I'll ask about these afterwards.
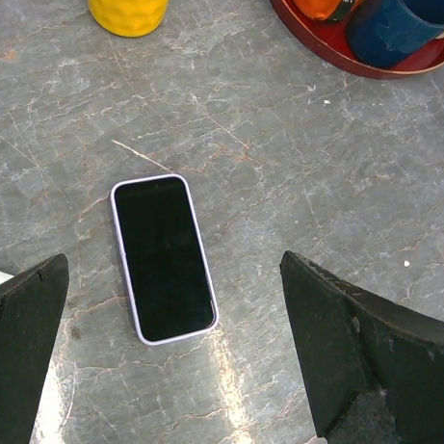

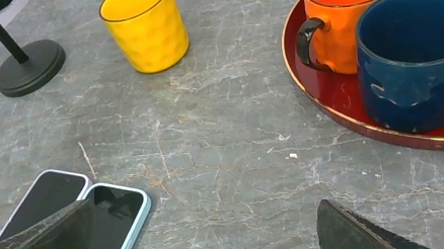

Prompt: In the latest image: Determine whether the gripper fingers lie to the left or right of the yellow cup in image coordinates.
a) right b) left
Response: a

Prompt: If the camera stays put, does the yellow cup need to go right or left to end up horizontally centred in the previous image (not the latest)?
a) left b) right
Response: b

